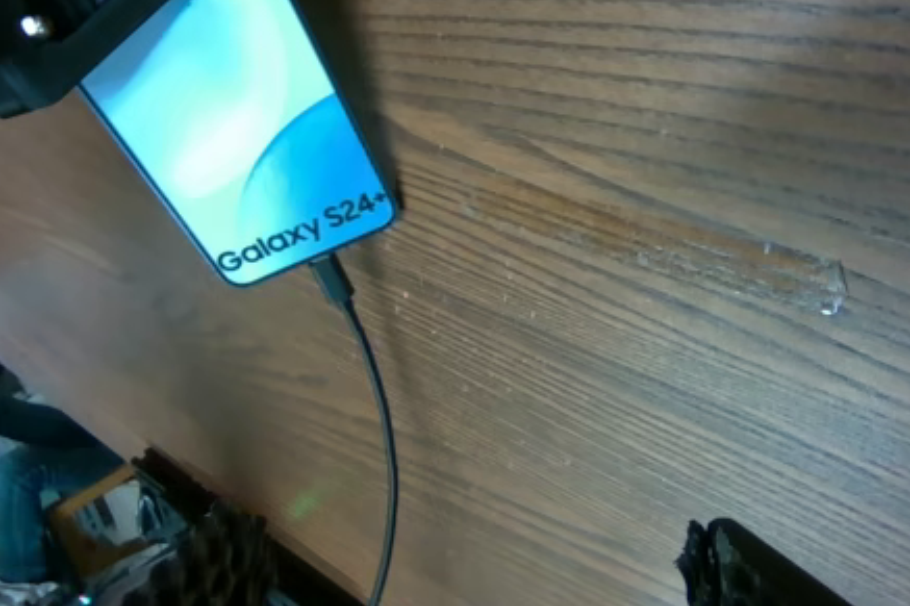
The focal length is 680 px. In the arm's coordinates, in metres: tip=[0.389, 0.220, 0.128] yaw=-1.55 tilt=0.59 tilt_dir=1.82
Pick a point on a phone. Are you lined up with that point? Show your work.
Phone: pixel (211, 94)
Going straight down, the gripper lands at: (753, 216)
Gap right in the image ≈ -0.167 m
Gap up in the image ≈ 0.020 m
Image right, in the arm's axes = (cos(yaw), sin(yaw)) = (cos(-1.55), sin(-1.55)) = (0.021, -1.000)
Image up, in the arm's axes = (-sin(yaw), cos(yaw)) = (1.000, 0.021)
Move = gap right * image right + gap up * image up = -0.167 * (0.021, -1.000) + 0.020 * (1.000, 0.021) = (0.016, 0.167) m
New position = tip + move = (0.389, 0.220) + (0.016, 0.167) = (0.405, 0.387) m
Distance to move = sqrt(0.016^2 + 0.167^2) = 0.168 m
Lined up (within 0.02 m)? 0.168 >= 0.02, so no
